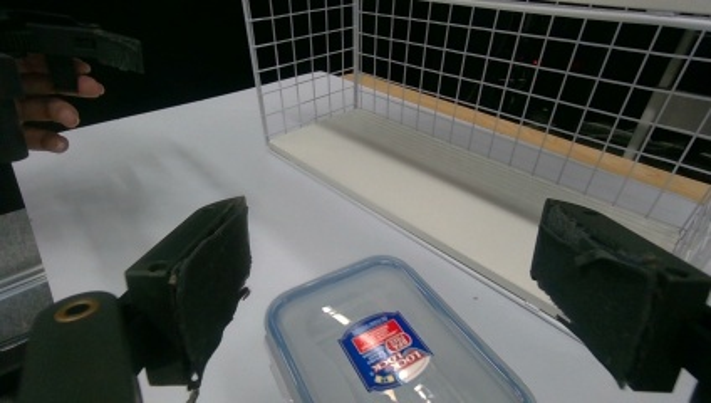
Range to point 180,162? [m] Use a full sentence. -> The depth of point 180,162 is 0.433 metres.
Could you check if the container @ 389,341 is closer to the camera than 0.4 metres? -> Yes.
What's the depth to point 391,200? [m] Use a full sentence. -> Along the camera's viewing axis, point 391,200 is 0.346 metres out.
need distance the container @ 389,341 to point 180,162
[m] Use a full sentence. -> The real-world distance between the container @ 389,341 and point 180,162 is approximately 0.358 metres.
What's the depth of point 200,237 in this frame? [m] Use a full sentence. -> The camera is separated from point 200,237 by 0.072 metres.
